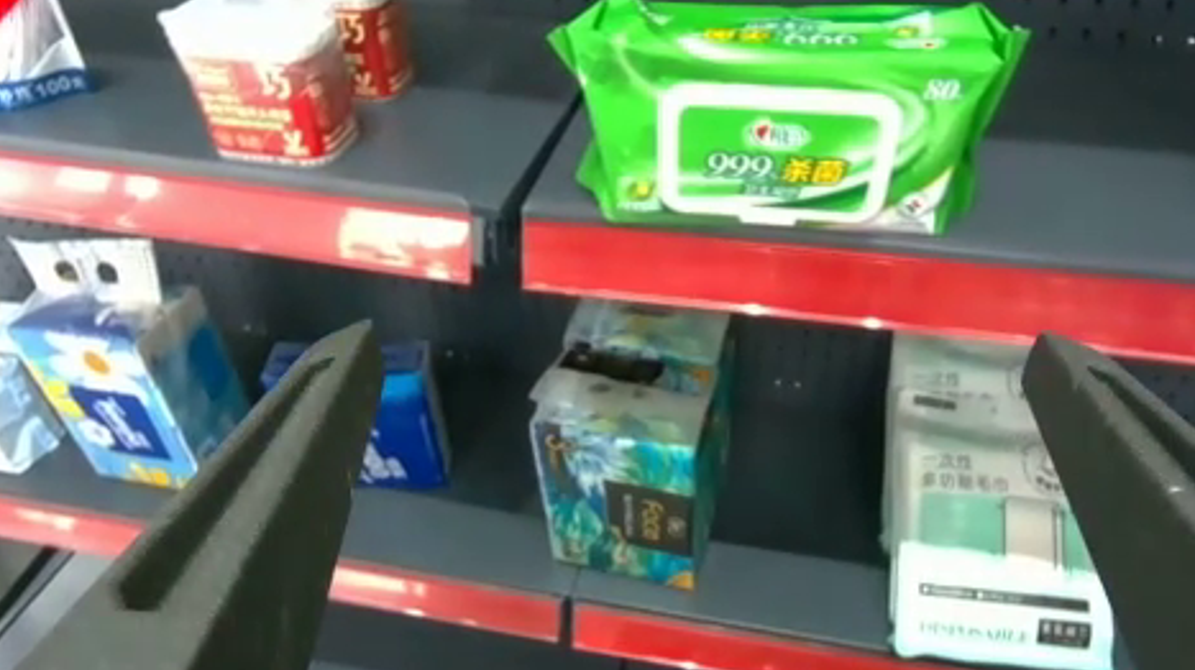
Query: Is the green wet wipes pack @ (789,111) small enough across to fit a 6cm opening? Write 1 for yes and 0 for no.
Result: 0
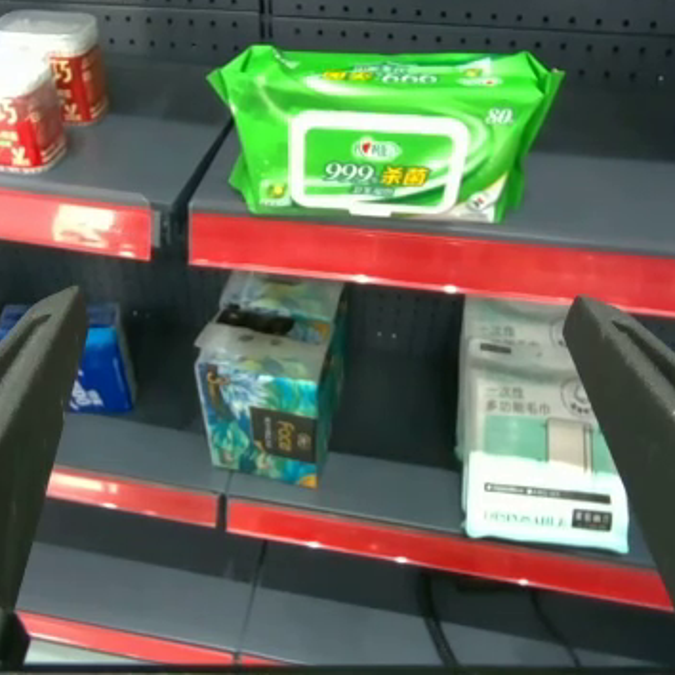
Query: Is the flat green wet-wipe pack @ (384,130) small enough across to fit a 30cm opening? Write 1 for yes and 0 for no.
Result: 1
